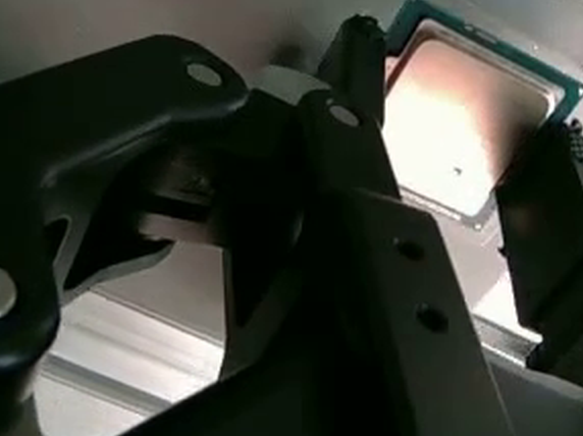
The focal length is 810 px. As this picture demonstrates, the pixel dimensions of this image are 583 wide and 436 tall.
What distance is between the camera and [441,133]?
0.15 meters

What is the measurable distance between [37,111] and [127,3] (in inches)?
3.51

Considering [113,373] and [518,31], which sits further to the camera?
[113,373]

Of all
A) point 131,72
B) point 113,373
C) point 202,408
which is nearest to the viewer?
point 202,408

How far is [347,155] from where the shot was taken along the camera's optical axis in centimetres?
10.5

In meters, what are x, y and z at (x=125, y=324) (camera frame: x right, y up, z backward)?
(-0.047, -0.030, -0.241)

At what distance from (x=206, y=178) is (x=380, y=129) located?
0.083ft

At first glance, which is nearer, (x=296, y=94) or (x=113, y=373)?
(x=296, y=94)

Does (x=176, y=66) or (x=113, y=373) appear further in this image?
(x=113, y=373)

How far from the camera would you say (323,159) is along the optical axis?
0.10m

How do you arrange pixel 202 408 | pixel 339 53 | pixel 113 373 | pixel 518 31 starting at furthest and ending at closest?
pixel 113 373 → pixel 518 31 → pixel 339 53 → pixel 202 408

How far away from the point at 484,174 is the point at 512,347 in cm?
9.5

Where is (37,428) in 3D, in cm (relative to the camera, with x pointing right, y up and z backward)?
(-2.1, -1.8, -7.2)

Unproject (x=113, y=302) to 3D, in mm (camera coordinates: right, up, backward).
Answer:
(-49, -23, -235)

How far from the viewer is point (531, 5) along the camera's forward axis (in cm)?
15.4

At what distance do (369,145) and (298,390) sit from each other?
43 millimetres

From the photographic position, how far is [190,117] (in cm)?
10.3

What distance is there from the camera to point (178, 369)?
9.84 inches

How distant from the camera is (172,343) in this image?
24.3 centimetres

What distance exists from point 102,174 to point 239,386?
0.108ft

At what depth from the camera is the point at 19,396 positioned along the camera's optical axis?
7.0cm

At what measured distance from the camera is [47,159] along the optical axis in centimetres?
8.6
